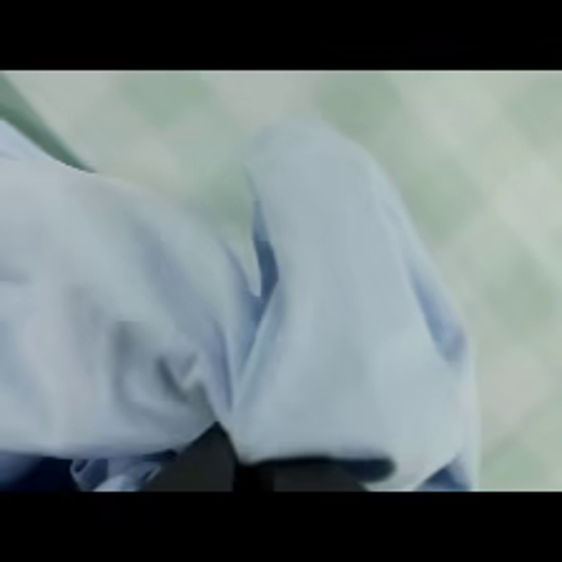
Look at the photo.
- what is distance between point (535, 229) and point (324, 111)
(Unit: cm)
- About 14.3 cm apart.
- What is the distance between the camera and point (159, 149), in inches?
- I'd say 12.8 in.
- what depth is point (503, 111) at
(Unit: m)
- I'd say 0.335 m.
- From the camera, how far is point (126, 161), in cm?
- About 32.4 cm.
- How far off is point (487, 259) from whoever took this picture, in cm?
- I'd say 34.0 cm.
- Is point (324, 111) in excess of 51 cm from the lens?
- no
